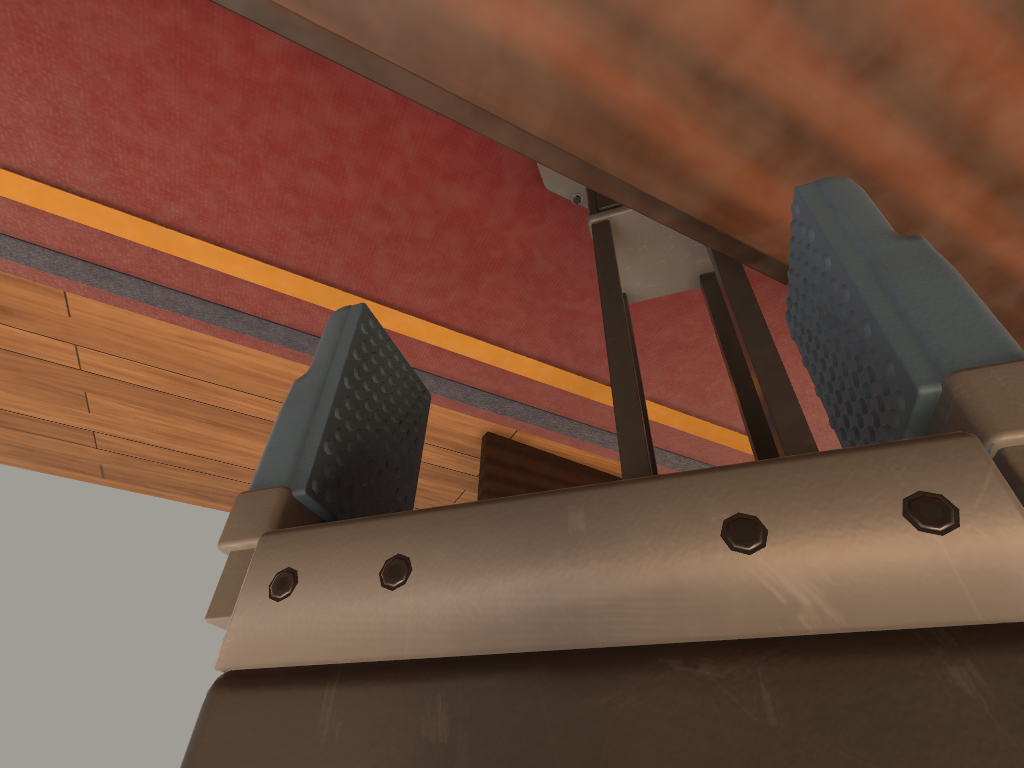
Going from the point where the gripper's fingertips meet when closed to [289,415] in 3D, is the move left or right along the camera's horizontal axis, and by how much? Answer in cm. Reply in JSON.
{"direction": "left", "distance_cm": 6.1}

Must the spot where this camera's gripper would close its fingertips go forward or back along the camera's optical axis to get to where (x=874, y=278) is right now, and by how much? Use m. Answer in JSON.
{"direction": "back", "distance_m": 0.046}

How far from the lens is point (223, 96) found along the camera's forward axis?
104.5 cm

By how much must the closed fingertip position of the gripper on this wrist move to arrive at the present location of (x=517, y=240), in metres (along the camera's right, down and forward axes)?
(-0.002, -0.328, 1.151)

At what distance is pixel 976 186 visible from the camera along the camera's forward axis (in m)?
0.35

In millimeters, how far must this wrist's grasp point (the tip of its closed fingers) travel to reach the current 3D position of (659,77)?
247

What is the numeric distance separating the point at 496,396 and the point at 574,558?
1.67m

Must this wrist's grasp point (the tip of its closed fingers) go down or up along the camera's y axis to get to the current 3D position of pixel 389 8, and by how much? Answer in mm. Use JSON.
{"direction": "up", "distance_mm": 182}

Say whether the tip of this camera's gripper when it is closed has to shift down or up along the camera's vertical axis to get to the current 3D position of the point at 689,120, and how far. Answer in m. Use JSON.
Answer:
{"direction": "up", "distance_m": 0.142}

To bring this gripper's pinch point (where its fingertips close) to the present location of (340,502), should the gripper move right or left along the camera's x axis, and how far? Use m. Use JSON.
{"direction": "left", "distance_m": 0.049}

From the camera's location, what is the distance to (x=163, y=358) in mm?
1671

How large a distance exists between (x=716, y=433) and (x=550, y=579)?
1921mm

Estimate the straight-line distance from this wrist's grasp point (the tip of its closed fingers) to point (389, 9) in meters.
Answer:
0.25

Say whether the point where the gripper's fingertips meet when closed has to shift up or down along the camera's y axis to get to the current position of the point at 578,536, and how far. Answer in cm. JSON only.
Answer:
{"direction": "down", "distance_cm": 3.6}

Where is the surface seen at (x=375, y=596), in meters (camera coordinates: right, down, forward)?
(-0.018, 0.027, 0.069)

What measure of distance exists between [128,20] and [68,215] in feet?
1.73

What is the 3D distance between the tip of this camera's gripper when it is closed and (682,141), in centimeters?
26.0

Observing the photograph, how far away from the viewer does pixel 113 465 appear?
2.18 metres

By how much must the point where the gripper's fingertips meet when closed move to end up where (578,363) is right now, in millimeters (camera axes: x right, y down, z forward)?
(185, -44, 1477)

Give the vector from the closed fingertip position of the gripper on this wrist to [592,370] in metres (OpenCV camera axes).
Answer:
(0.231, -0.024, 1.499)
